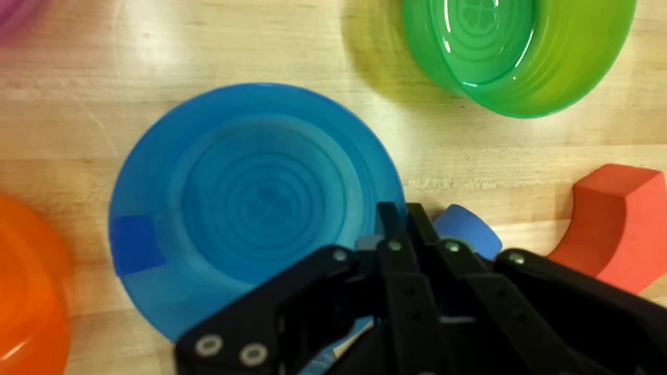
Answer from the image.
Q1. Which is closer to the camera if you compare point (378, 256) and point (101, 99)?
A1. Point (378, 256) is nearer.

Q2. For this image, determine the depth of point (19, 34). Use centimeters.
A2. Somewhere near 16.2cm.

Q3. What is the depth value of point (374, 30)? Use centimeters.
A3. It's roughly 20.5cm from the lens.

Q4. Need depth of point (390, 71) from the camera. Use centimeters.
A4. 21.3cm or so.

